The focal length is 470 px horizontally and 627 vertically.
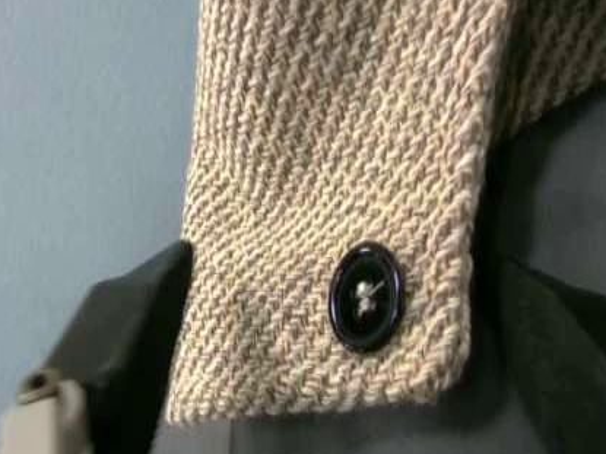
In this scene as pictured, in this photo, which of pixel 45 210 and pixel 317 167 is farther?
pixel 45 210

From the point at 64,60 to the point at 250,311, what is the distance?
0.44 m

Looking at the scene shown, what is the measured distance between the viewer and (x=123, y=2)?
480 millimetres

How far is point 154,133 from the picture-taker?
0.51 metres

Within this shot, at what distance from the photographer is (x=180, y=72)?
0.50 metres

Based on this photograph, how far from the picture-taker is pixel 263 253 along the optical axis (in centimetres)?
15.6

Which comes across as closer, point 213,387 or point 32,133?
point 213,387

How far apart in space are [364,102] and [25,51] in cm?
47.8

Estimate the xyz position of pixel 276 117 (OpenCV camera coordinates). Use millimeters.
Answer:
(-9, -26, 156)

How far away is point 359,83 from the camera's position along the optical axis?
14.5cm

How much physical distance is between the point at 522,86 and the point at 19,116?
20.71 inches

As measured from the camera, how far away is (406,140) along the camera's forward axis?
0.439 feet

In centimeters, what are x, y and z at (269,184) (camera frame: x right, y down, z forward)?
(-1.2, -1.0, 16.1)

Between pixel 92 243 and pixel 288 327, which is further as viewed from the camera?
pixel 92 243

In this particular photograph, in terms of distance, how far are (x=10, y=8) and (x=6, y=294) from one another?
25.3 centimetres

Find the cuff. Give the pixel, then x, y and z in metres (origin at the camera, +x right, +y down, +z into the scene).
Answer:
(339, 129), at (0.011, -0.022, 0.150)

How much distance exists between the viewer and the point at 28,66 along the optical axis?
49.8cm

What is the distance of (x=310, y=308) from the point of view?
13.9cm
